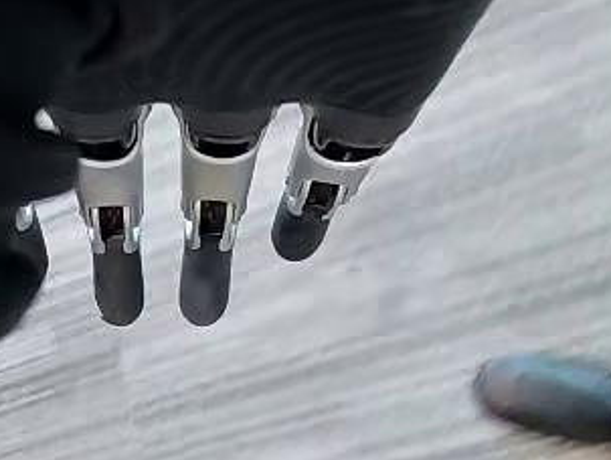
the spot at pixel (253, 392) camera depth - 57.0 cm
depth order the spot at pixel (440, 254) vs the spot at pixel (128, 124) - farther - the spot at pixel (440, 254)
the spot at pixel (561, 201) observed depth - 56.5 cm
the spot at pixel (415, 400) camera distance - 54.6 cm
real distance the spot at pixel (415, 400) to the spot at pixel (466, 282) - 10.9 cm
the spot at pixel (466, 282) distance to camera - 56.3 cm
camera range to the spot at pixel (175, 454) - 56.8 cm
